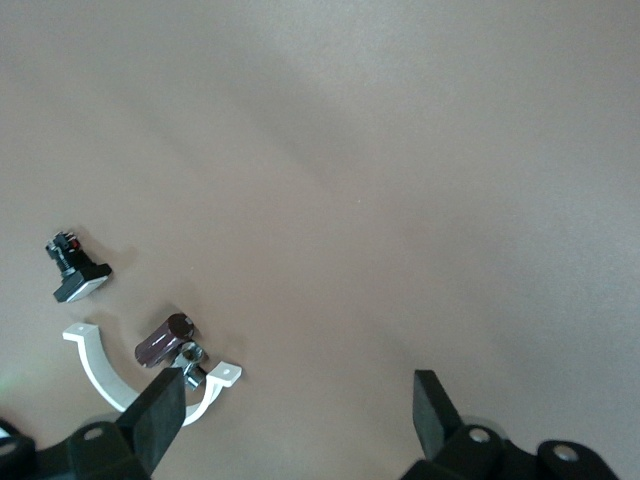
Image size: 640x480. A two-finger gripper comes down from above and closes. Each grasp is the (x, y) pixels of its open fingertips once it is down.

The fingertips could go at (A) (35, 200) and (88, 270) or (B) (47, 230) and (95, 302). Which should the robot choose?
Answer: B

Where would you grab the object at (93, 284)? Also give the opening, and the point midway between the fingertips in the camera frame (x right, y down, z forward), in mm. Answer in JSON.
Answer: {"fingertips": [[47, 237], [104, 293]], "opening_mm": 81, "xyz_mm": [-254, 22, 395]}

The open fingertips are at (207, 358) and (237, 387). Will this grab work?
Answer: Yes

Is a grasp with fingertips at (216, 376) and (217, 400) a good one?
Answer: No

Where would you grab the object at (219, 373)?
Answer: [[204, 378], [227, 399]]

